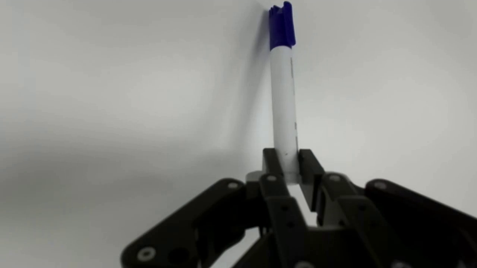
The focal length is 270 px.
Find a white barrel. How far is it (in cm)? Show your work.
Position in the image: (283, 92)
Edge pixels: (273, 115), (295, 114)
Apparent size = √((295 − 273)² + (115 − 114)²) = 22 px
Real size ≈ 1.4 cm
Distance from the camera = focal length × real size / apparent size = 270 × 1.4 / 22 = 17.2 cm
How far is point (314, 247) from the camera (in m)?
0.08
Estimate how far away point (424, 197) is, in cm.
11.3
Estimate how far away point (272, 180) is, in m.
0.13
